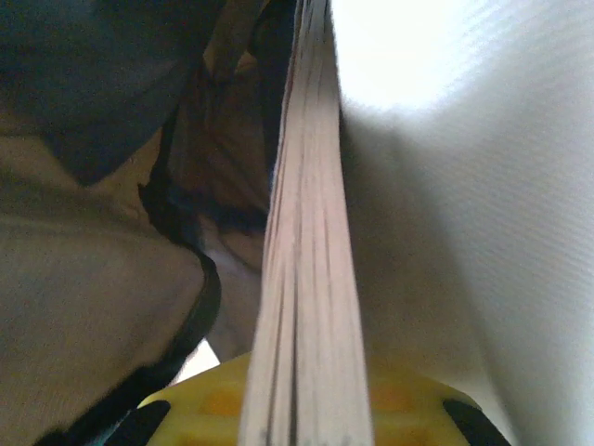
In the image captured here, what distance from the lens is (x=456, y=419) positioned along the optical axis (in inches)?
2.25

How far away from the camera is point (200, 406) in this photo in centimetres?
6.2

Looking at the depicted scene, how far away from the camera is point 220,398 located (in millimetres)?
66

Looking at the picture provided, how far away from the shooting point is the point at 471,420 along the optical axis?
5.7cm

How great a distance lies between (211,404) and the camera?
0.064 metres

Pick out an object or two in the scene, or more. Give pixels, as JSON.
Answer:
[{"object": "book", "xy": [311, 232]}]

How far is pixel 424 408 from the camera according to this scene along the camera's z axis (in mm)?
60
